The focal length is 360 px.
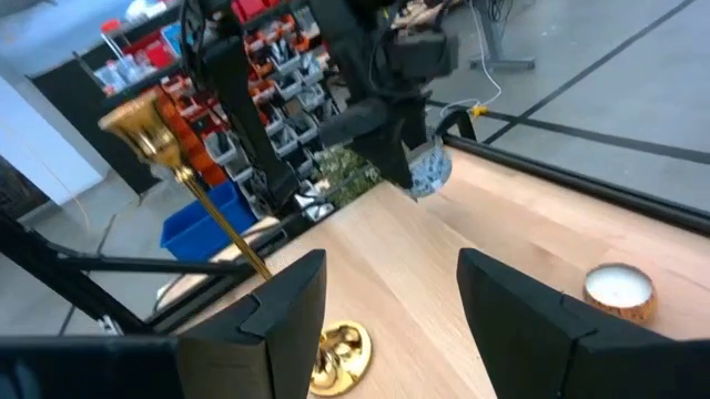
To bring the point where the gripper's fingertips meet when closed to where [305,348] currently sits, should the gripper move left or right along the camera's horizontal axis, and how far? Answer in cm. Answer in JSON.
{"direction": "left", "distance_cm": 2.2}

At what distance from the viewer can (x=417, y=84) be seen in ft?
1.12

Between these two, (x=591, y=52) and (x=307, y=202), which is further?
(x=591, y=52)

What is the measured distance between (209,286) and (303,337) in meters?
0.73

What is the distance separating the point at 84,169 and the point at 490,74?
4994mm

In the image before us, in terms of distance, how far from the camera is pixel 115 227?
12.907ft

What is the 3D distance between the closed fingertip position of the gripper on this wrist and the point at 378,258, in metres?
0.28

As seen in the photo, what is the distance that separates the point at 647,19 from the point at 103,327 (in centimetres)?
358.8

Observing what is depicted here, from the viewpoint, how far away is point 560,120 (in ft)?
7.01

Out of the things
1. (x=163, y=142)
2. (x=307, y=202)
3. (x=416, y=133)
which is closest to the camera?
(x=163, y=142)

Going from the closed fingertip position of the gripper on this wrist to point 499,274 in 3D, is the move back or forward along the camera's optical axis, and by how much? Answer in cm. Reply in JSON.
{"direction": "back", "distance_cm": 2.5}

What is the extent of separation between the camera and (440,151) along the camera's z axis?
0.37 m

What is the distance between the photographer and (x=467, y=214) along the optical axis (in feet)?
1.95

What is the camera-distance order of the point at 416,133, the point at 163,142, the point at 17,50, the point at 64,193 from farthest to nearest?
the point at 64,193, the point at 17,50, the point at 416,133, the point at 163,142

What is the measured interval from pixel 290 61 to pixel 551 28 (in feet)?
8.20

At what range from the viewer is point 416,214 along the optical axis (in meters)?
0.41

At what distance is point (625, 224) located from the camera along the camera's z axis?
1.480 ft

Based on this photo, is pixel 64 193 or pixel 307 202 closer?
pixel 307 202

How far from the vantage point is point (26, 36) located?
376.7 centimetres

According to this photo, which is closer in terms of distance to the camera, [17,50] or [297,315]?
[297,315]

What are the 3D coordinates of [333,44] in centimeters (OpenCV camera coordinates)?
(-2.2, -14.6, 33.3)

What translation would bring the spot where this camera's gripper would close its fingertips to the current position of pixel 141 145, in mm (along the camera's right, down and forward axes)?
(-124, -48, 79)

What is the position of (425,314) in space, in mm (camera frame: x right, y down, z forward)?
(58, 95, 303)

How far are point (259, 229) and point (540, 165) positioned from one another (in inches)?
23.68

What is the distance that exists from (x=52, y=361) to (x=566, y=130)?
7.849 ft

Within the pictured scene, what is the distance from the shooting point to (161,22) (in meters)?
3.62

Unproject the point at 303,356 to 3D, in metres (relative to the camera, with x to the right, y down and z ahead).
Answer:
(-0.012, 0.035, 0.080)
